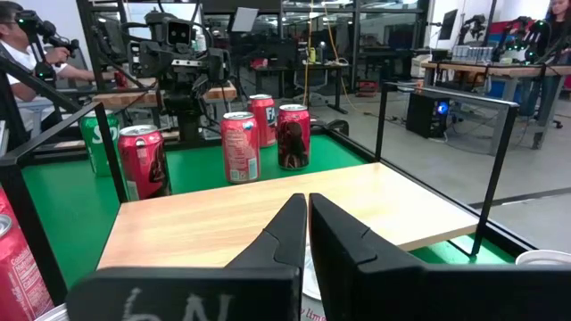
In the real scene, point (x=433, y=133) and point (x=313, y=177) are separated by 3.27 m, point to point.
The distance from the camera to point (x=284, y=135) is 0.61 m.
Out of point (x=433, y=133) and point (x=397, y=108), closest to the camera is point (x=433, y=133).
